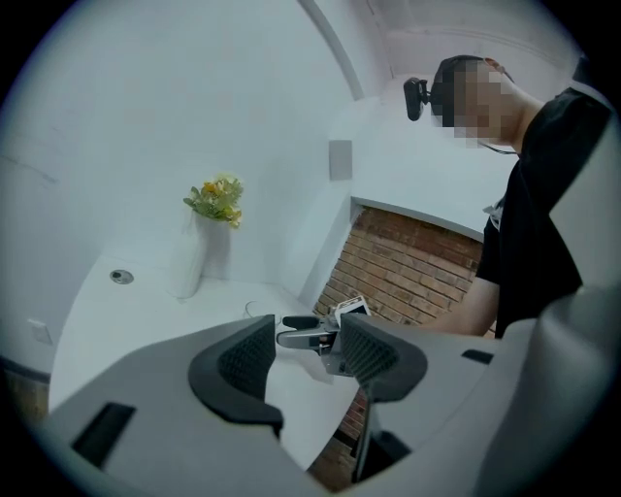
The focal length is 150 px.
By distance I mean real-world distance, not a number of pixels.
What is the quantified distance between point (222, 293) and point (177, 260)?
8.17 inches

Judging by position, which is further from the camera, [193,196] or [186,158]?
[186,158]

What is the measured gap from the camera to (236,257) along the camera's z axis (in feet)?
1.883

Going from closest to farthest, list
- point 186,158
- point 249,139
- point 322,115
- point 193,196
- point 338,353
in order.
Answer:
1. point 338,353
2. point 193,196
3. point 186,158
4. point 249,139
5. point 322,115

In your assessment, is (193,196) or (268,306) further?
(268,306)

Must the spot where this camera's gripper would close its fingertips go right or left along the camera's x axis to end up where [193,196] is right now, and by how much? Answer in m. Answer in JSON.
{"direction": "left", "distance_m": 0.285}

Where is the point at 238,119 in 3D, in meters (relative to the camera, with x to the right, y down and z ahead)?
(-0.243, -0.432, 0.372)

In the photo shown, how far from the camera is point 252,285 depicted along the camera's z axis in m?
0.648

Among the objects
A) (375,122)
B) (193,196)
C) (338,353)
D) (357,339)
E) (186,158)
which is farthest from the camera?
(375,122)

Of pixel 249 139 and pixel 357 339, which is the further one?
pixel 249 139

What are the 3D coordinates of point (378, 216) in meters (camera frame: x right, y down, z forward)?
(0.424, -0.187, 0.843)

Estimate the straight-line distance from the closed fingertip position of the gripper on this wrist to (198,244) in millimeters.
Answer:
361

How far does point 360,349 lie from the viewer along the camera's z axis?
0.238ft

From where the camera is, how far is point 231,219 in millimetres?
356

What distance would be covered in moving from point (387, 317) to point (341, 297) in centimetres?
28.5

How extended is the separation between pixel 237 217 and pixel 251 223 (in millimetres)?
226

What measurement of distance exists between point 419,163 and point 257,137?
81.2cm

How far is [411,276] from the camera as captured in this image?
665 millimetres

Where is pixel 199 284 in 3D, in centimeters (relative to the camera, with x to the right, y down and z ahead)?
(-37.8, 12.9, 42.3)

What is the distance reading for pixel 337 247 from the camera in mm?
884

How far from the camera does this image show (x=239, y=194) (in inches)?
14.81

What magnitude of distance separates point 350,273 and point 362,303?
0.605 m

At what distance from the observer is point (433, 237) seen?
2.125ft

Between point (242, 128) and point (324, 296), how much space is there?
36.85 inches

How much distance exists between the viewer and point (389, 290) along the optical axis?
0.706 m

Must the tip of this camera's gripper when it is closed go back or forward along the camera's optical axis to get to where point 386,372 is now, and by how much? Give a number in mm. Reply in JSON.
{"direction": "back", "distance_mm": 60}

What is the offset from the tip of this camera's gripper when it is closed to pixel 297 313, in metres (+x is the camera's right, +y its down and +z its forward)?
(-0.063, 0.233, 0.493)
